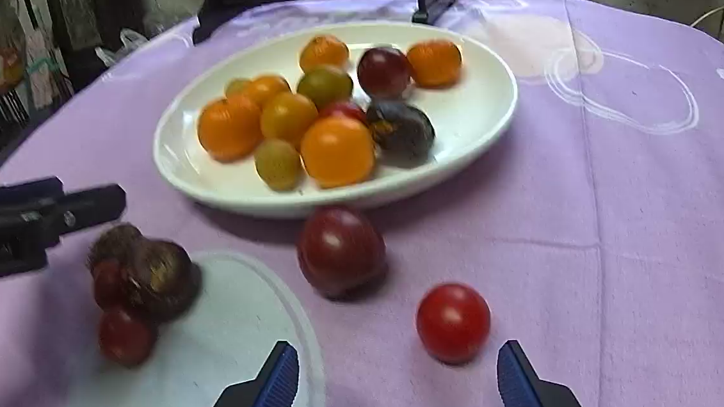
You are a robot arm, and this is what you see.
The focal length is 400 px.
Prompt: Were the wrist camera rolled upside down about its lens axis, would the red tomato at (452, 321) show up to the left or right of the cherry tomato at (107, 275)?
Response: left

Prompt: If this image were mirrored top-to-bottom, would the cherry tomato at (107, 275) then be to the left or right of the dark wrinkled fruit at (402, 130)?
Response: left

